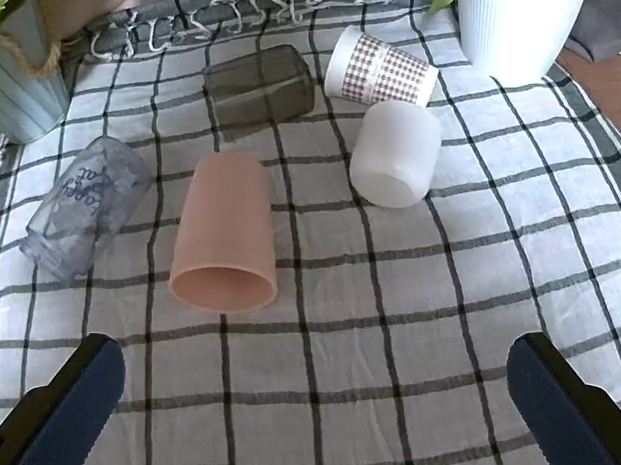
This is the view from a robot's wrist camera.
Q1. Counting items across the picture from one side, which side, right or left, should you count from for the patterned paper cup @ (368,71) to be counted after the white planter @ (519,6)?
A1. right

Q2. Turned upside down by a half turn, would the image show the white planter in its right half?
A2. no

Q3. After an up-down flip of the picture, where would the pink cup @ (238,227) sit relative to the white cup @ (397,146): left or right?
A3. left

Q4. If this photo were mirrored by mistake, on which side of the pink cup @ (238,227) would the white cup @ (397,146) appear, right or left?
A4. left

